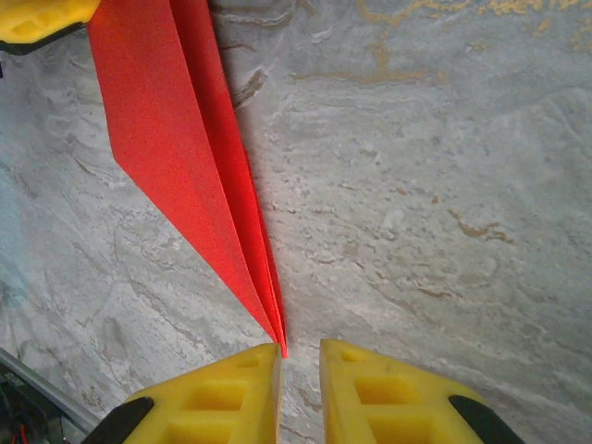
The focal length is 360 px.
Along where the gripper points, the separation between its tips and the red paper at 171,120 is 88mm.
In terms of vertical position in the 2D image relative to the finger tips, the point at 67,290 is further up.
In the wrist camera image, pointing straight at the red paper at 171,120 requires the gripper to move up.
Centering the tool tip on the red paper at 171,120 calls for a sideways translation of 54mm to the left.
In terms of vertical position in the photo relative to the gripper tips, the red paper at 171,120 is further up.
